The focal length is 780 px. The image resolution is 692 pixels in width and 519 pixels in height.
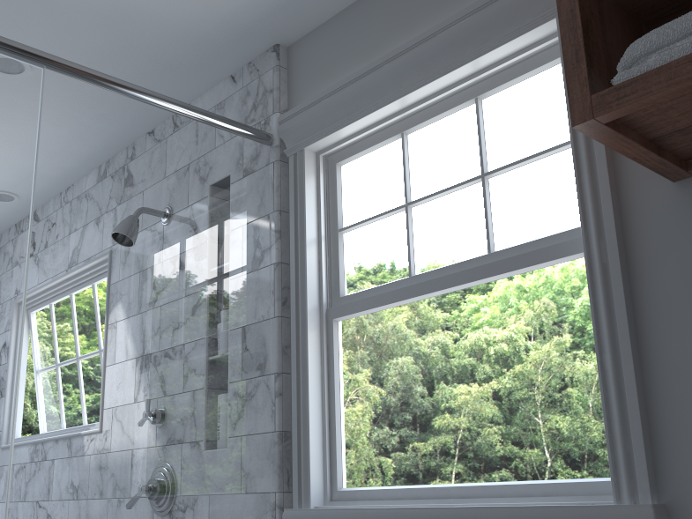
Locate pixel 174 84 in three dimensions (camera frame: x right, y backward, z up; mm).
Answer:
(-595, -2706, 607)

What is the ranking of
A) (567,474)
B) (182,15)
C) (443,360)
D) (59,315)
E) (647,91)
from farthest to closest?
(443,360) > (567,474) > (59,315) > (182,15) > (647,91)

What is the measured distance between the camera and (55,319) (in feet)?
19.8

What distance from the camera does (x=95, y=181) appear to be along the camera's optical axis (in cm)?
650

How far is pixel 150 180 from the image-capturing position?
6.42 meters

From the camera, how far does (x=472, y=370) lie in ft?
46.5

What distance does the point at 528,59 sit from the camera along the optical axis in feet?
6.17

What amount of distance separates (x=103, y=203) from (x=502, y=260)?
516cm

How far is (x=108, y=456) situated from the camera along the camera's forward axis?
5.04 m

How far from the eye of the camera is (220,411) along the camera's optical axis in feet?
17.3

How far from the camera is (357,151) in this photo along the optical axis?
2276 mm

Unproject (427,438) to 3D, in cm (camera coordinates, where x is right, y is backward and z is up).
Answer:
(146, -1388, -319)

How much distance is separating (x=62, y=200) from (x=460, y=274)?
537 centimetres

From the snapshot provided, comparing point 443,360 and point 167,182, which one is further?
point 443,360

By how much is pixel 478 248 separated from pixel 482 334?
1780 millimetres

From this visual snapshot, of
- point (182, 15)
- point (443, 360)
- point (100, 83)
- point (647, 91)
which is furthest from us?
point (443, 360)

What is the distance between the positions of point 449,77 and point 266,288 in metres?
4.14

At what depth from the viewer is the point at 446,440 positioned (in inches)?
542

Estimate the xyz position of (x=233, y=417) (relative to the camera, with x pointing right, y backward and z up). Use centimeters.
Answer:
(-76, -523, -106)

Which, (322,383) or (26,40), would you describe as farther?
(26,40)

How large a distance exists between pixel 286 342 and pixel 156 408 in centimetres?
328

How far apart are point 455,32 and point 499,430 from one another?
12.4 meters

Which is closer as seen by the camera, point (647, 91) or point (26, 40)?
point (647, 91)
